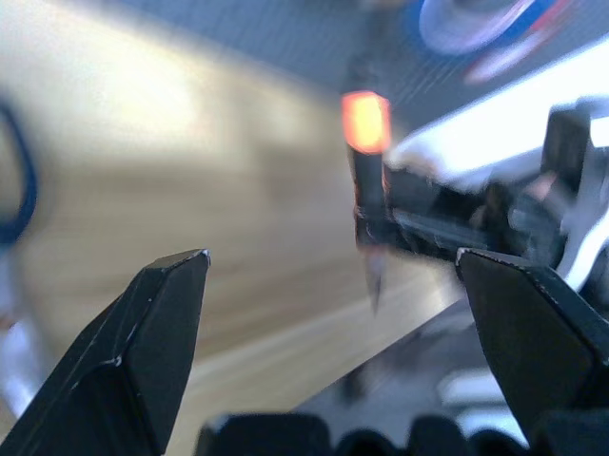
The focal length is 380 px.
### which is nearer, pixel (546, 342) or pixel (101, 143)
pixel (546, 342)

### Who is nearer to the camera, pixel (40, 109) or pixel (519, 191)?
pixel (519, 191)

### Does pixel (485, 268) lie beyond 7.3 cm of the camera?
yes

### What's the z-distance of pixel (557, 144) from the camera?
about 18.1 cm

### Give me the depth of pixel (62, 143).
about 21.9 cm

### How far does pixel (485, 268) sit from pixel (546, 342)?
about 2.7 cm

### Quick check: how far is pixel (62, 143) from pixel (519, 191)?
about 24.9 cm

